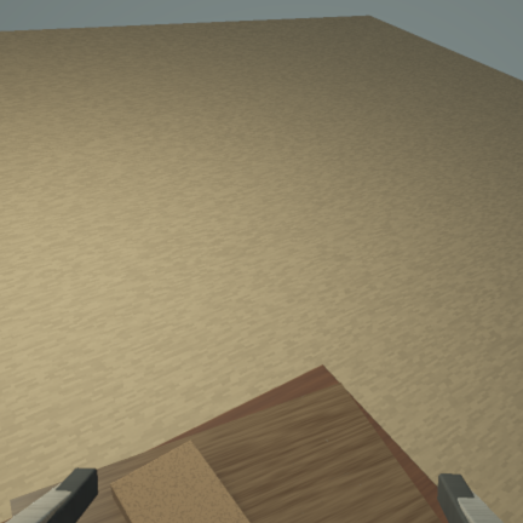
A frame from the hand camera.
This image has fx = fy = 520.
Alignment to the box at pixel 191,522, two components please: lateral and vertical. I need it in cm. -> 8.1 cm to the left and 16.5 cm down.
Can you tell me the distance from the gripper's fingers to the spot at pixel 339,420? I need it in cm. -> 41.0 cm.
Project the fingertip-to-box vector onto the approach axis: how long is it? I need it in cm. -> 25.5 cm.
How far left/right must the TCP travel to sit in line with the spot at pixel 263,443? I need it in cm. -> 3.0 cm to the left.
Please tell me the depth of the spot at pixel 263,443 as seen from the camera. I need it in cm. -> 52.0 cm.
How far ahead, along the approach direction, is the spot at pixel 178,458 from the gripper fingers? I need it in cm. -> 30.1 cm.
